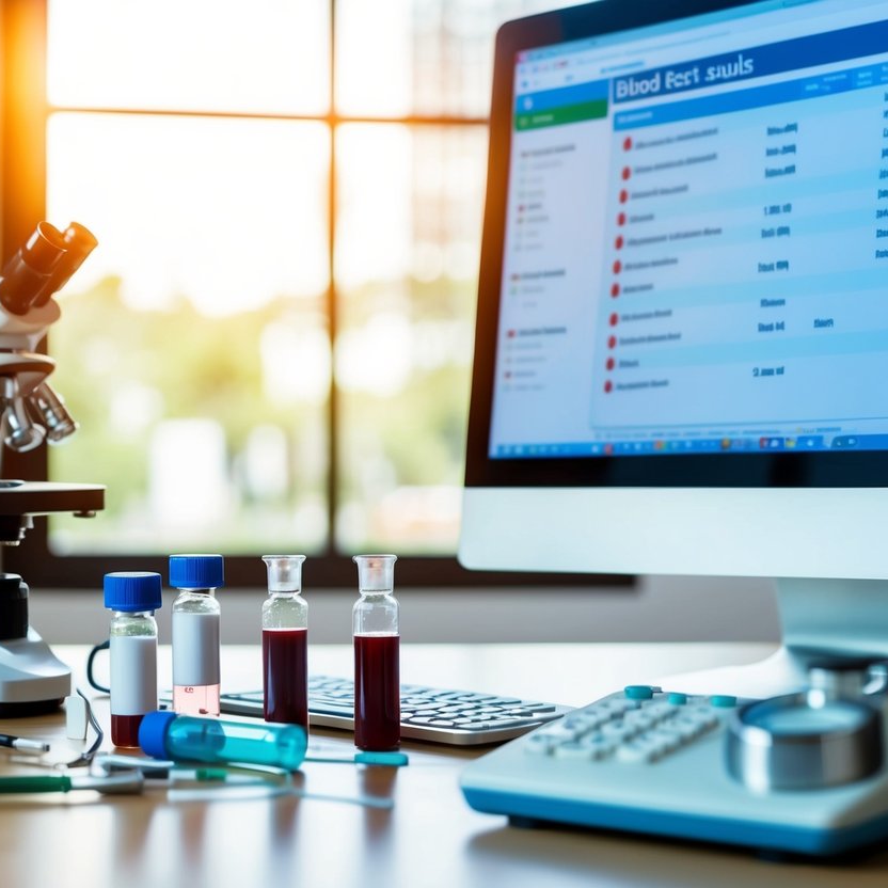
From the viewpoint of this photo, the keyboard at (419, 712) is 1.16m away.
The distance from the camera to the monitor stand is 1.27m.
The z-distance from the camera to the glass vial at (376, 656) is 1.09m.
A straight line from the keyboard at (419, 712) to the vial with blue cap at (132, 650) would be 0.18m long.
The vial with blue cap at (132, 650) lies at roughly 1.12m from the camera.
The z-distance from the camera to the surface at (628, 448) is 1.29m.
